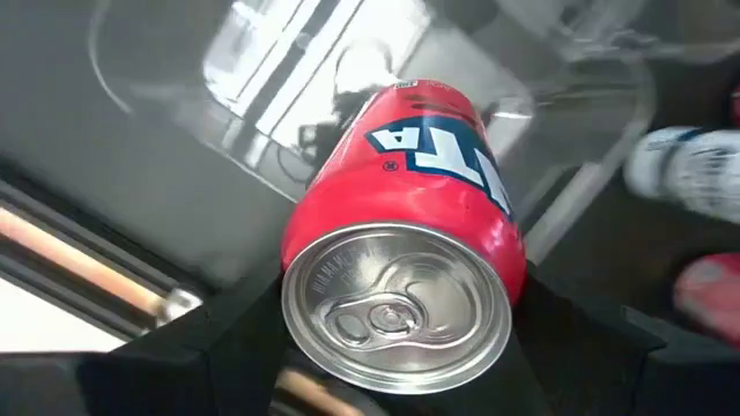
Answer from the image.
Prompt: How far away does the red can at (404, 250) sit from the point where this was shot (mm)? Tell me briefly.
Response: About 85 millimeters.

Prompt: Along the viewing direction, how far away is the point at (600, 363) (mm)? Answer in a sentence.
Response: That's 68 millimeters.

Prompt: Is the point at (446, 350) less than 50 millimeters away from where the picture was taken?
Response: no

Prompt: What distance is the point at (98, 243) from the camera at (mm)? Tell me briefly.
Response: 301 millimeters, roughly.

